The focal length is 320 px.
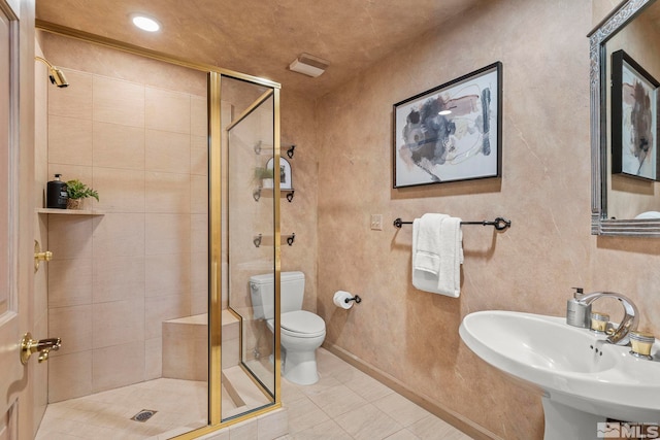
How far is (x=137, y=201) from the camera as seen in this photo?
7.21ft

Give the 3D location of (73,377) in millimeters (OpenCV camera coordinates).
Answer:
(-1617, 995, 1993)

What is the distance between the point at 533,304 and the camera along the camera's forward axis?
1509mm

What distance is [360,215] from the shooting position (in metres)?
2.55

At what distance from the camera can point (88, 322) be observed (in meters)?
2.04

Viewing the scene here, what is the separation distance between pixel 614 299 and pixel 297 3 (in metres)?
2.04

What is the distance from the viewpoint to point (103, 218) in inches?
82.0

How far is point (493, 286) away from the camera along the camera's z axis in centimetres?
167

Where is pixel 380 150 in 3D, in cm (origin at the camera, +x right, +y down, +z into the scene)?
(38, -52, 238)

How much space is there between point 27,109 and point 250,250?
4.29 feet

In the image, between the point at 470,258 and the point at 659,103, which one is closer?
the point at 659,103

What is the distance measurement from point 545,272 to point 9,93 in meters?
1.94

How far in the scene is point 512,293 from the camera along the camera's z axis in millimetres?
1594

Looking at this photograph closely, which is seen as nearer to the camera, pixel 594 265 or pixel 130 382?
pixel 594 265

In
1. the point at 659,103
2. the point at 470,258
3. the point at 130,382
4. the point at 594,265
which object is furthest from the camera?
the point at 130,382

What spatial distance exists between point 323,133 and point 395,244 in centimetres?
135

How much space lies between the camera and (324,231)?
298 centimetres

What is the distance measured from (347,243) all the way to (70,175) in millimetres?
1968

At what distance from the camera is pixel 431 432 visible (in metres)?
1.81

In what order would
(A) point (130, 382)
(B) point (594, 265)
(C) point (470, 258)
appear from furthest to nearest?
(A) point (130, 382) > (C) point (470, 258) > (B) point (594, 265)

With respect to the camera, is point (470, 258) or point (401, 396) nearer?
point (470, 258)

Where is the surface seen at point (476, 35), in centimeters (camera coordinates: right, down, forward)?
(81, -102, 175)

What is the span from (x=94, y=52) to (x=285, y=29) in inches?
44.2
